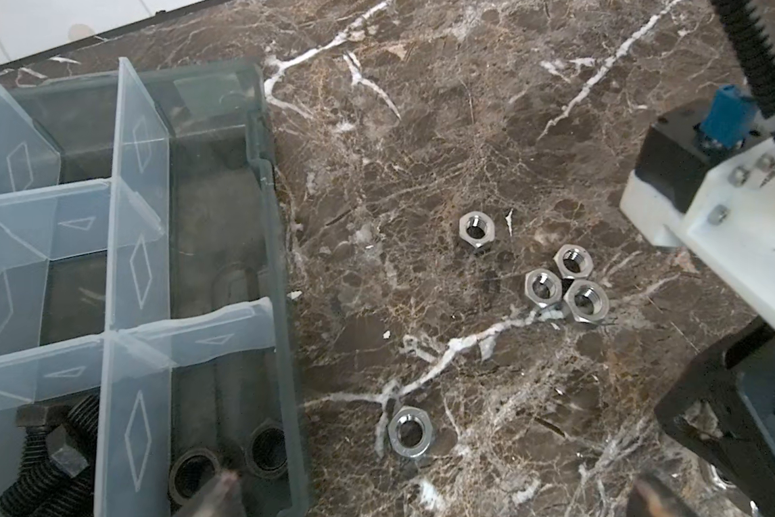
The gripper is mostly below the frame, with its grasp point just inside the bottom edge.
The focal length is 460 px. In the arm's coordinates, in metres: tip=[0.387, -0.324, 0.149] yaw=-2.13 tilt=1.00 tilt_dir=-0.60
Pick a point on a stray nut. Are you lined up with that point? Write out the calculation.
Stray nut: pixel (543, 287)
Going straight down, the gripper lands at: (413, 514)
Offset right in the picture ≈ 0.074 m
Offset up in the picture ≈ 0.109 m
Picture right, in the arm's axes = (cos(yaw), sin(yaw)) = (cos(-2.13), sin(-2.13)) = (-0.531, -0.848)
Picture up, in the arm's axes = (-sin(yaw), cos(yaw)) = (0.848, -0.531)
Move = offset right * picture right + offset up * picture up = 0.074 * (-0.531, -0.848) + 0.109 * (0.848, -0.531) = (0.053, -0.121) m
Goal = tip + move = (0.387, -0.324) + (0.053, -0.121) = (0.440, -0.445) m
Length of the move = sqrt(0.053^2 + (-0.121)^2) = 0.132 m
Lined up (within 0.02 m)? 0.132 >= 0.02, so no
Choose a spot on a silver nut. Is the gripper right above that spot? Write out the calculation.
Silver nut: pixel (575, 261)
Going straight down, the gripper lands at: (413, 514)
Offset right in the picture ≈ 0.095 m
Offset up in the picture ≈ 0.124 m
Picture right, in the arm's axes = (cos(yaw), sin(yaw)) = (cos(-2.13), sin(-2.13)) = (-0.531, -0.848)
Picture up, in the arm's axes = (-sin(yaw), cos(yaw)) = (0.848, -0.531)
Move = offset right * picture right + offset up * picture up = 0.095 * (-0.531, -0.848) + 0.124 * (0.848, -0.531) = (0.055, -0.146) m
Goal = tip + move = (0.387, -0.324) + (0.055, -0.146) = (0.442, -0.470) m
Length of the move = sqrt(0.055^2 + (-0.146)^2) = 0.156 m
Lined up (within 0.02 m)? 0.156 >= 0.02, so no
